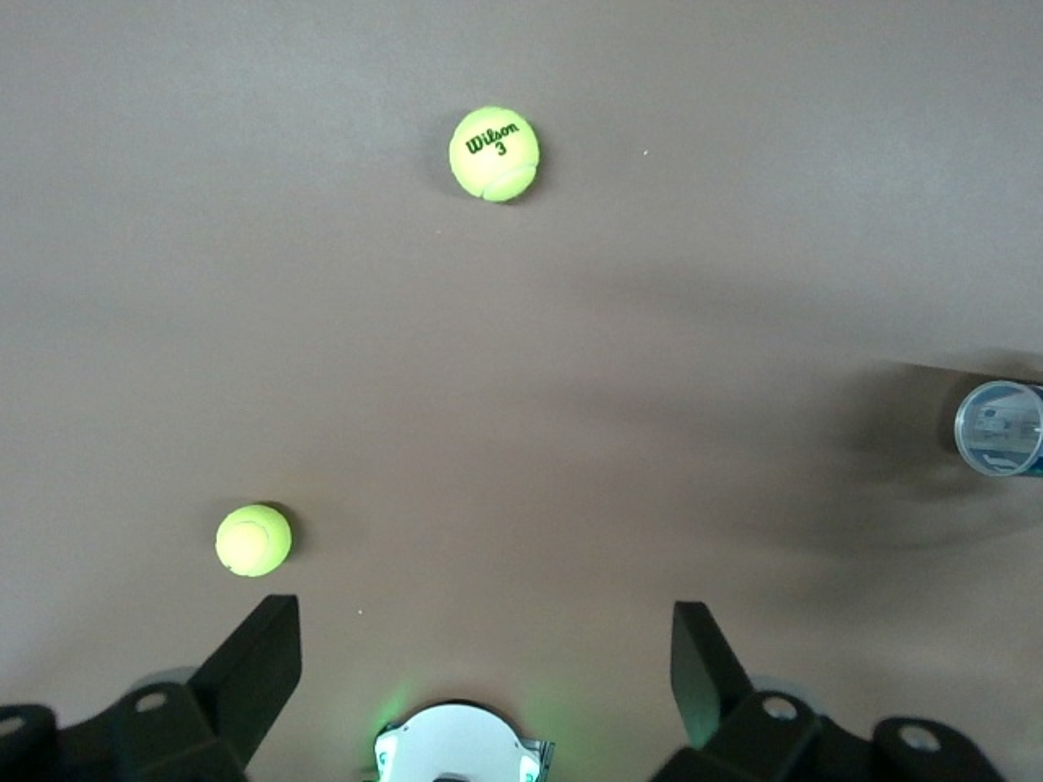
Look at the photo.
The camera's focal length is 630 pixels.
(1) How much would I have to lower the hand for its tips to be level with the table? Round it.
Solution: 42 centimeters
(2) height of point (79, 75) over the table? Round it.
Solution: 0 centimeters
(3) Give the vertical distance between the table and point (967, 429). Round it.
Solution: 2 centimeters
